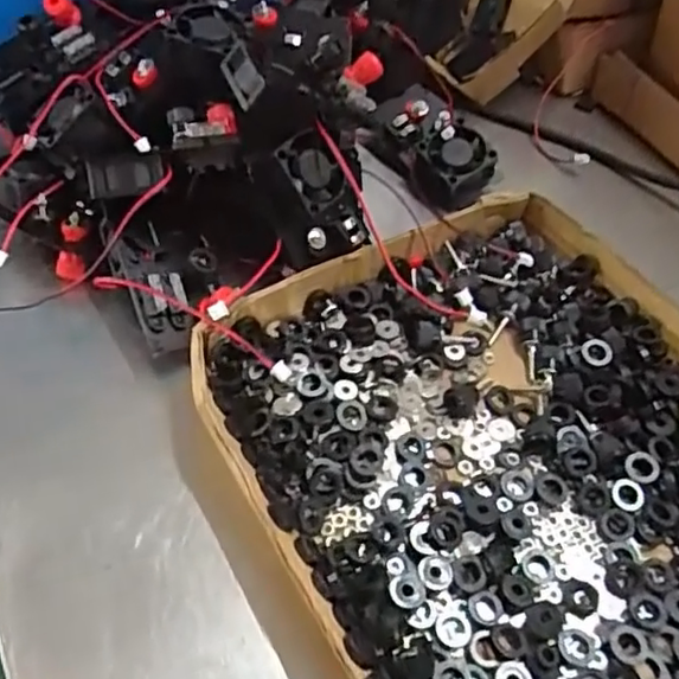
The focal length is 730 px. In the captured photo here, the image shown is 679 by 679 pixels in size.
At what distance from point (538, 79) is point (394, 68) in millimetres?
117

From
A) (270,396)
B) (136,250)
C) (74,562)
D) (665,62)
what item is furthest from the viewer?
(665,62)

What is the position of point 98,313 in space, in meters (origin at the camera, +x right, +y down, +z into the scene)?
(-0.134, -0.015, 0.410)

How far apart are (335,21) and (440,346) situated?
21.3 centimetres

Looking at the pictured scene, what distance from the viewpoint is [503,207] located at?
0.432 metres

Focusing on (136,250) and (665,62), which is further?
(665,62)

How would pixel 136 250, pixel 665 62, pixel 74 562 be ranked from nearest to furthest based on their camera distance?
pixel 74 562
pixel 136 250
pixel 665 62

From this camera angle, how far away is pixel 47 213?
16.16 inches

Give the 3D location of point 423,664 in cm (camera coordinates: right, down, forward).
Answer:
(3.3, 12.9, 29.1)

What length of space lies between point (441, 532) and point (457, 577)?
0.065 ft

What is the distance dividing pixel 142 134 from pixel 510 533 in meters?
0.288

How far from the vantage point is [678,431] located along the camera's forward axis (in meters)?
0.359

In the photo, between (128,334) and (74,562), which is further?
(128,334)

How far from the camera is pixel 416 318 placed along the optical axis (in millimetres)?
391

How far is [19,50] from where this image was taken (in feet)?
1.466

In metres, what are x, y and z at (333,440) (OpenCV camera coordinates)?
(-0.003, 0.048, 0.349)

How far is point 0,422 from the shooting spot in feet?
1.184

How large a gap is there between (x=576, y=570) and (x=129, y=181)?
0.284 m

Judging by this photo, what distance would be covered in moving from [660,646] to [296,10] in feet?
1.301

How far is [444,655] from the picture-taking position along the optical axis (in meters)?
0.297

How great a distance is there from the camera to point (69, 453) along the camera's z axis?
35.6 cm

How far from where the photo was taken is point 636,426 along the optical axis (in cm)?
36.1

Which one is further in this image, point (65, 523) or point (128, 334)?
point (128, 334)
